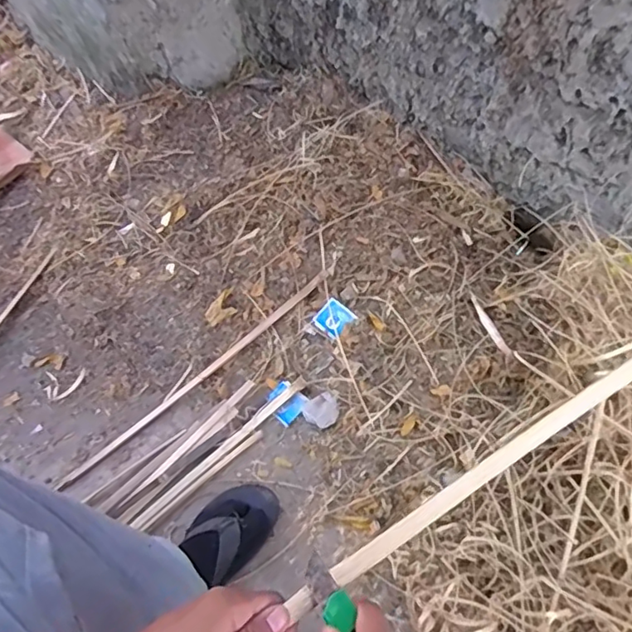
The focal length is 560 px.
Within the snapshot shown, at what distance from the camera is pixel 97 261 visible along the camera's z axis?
113.6 cm

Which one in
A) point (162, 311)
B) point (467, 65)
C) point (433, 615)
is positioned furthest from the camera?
point (162, 311)

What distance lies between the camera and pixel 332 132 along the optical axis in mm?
1152

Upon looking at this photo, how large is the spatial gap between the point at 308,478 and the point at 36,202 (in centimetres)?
86.7

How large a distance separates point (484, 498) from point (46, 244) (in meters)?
0.977

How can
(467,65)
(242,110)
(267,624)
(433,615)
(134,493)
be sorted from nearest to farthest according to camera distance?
(267,624)
(433,615)
(134,493)
(467,65)
(242,110)

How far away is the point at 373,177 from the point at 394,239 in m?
0.151

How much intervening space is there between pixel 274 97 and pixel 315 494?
81.9 centimetres

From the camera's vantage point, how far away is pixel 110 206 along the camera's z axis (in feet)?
3.859

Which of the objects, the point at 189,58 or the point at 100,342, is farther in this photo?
the point at 189,58

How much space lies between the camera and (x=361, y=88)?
1170mm

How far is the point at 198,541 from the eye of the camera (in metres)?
0.776

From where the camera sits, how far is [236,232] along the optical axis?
1.107 meters

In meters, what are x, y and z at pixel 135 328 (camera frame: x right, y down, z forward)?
(-0.339, 0.023, 1.056)

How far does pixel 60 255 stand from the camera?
3.780 feet

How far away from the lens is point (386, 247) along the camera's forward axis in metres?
1.045

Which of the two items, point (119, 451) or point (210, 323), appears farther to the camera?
point (210, 323)

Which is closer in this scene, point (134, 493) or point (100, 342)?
point (134, 493)

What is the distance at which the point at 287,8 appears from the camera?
3.812 feet

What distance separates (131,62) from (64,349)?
63.9 cm

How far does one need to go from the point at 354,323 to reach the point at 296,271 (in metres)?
0.155

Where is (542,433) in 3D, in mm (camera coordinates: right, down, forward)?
(160, 83, 396)

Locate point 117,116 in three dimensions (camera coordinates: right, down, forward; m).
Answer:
(-0.457, -0.459, 1.293)
